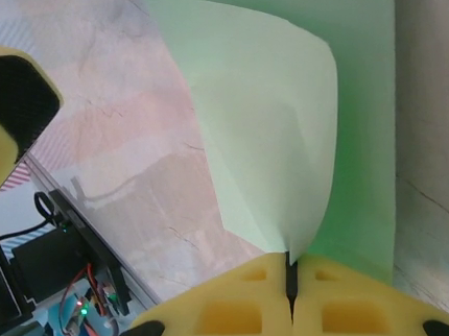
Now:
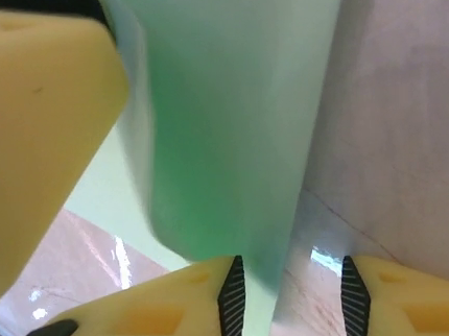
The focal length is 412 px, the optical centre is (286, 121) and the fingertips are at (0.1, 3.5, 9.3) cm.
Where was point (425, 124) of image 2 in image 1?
out of view
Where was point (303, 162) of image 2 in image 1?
[390, 148]
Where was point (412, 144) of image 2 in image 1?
out of view
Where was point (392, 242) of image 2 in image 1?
out of view
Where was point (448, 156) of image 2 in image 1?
out of view
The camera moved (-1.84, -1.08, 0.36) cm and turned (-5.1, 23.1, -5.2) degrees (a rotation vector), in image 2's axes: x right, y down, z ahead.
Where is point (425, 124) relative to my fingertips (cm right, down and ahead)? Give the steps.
In image 1: out of view, so can't triangulate
Estimated depth: about 7.3 cm
Right of the camera = (x - centre x) * depth / focal length = (425 - 286) * 7.3 / 412 = 2.5 cm
Down from the camera = (y - centre y) * depth / focal length = (124 - 121) * 7.3 / 412 = 0.1 cm
From the fingertips = (right, down, depth) - fingertips = (2.5, 0.1, 7.3) - (0.1, 3.5, 9.3) = (2.4, -3.4, -2.0) cm
Would the fingertips close on that exact spot? no
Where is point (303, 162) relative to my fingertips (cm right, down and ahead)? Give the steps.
In image 1: (390, 148)
Lens distortion: small
With the camera's turn undone = (390, 148) rotated by (5.1, -23.1, 5.2) degrees = (220, 112)
Shift in x = 220 - 303 = -83 px
Pixels from centre = 220 - 286 = -66 px
Depth = (focal length * move right - pixels from centre * move ahead) / shift = (412 * (-1.84) - (-66) * 0.36) / (-83) = (-758.08 - (-23.76)) / (-83) = -734.32 / (-83) = 8.8 cm
Right of the camera = (x - centre x) * depth / focal length = (303 - 286) * 8.8 / 412 = 0.4 cm
Down from the camera = (y - centre y) * depth / focal length = (162 - 121) * 8.8 / 412 = 0.9 cm
From the fingertips = (right, down, depth) - fingertips = (0.4, 0.9, 8.8) - (0.1, 3.5, 9.3) = (0.3, -2.6, -0.5) cm
Would the fingertips close on that exact spot? no
